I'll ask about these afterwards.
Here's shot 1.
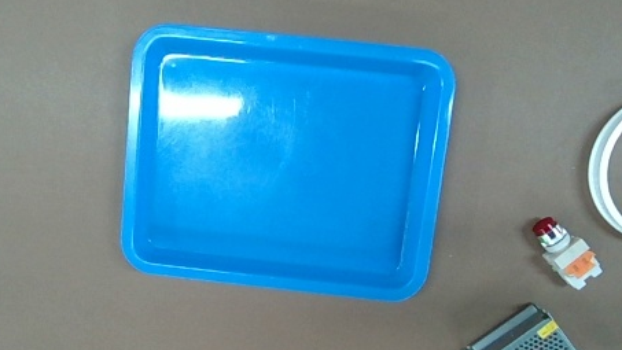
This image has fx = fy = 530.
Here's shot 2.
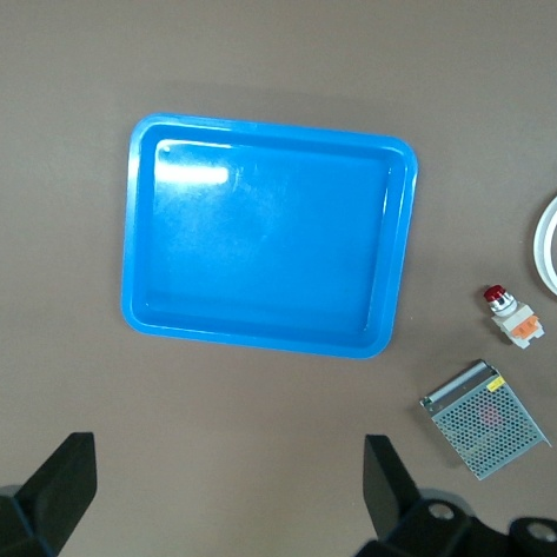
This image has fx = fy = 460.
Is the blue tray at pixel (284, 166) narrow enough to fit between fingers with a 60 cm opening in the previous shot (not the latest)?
yes
